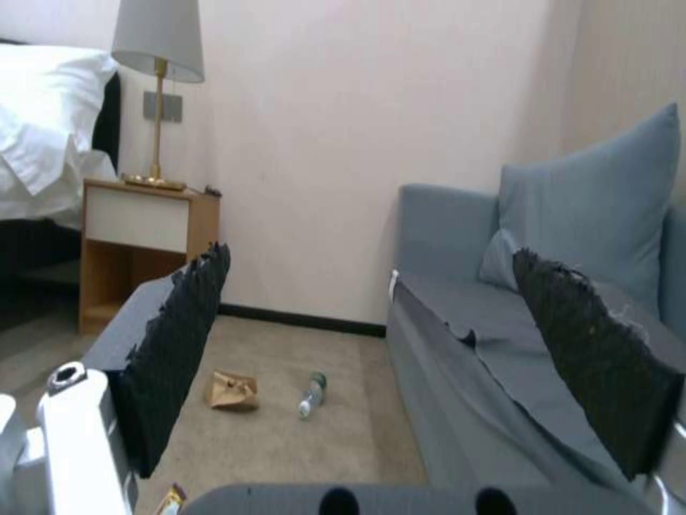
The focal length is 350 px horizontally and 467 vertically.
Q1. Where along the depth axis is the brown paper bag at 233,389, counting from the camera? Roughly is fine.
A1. About 1.00 metres.

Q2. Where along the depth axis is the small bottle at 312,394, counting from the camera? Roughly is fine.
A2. About 1.07 metres.

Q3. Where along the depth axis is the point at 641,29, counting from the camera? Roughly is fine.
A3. About 1.25 metres.

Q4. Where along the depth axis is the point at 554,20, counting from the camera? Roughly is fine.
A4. About 1.61 metres.

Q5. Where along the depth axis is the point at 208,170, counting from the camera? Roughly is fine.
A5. About 1.63 metres.

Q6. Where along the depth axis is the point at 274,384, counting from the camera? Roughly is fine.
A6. About 1.17 metres.

